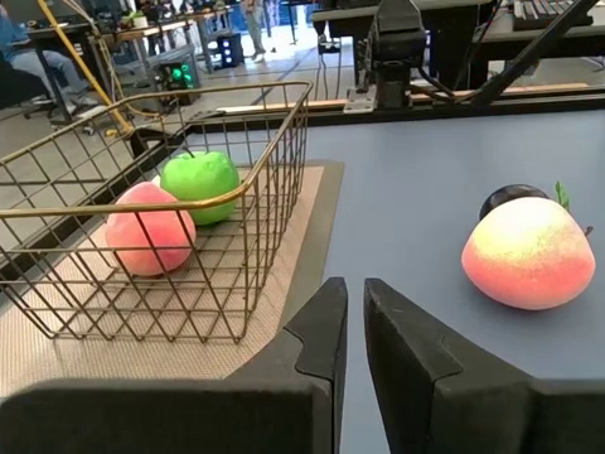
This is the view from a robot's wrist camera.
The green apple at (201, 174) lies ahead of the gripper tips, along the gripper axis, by 31 cm.
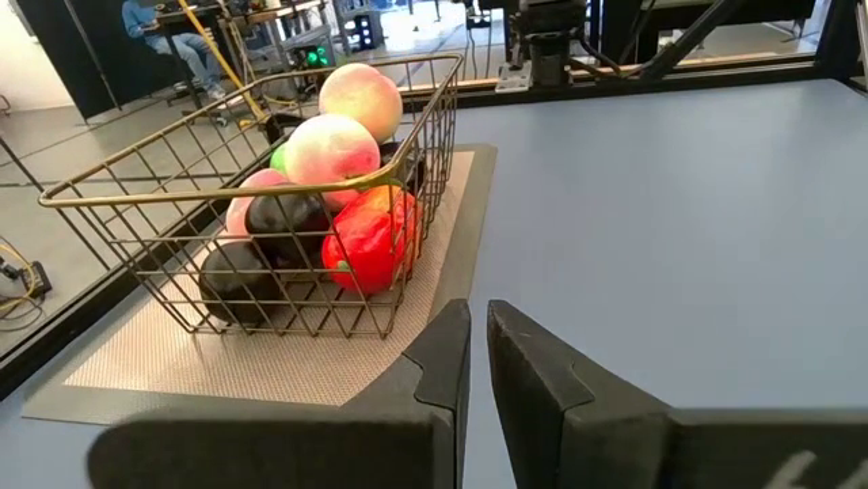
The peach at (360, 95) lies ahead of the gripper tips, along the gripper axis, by 32 cm.
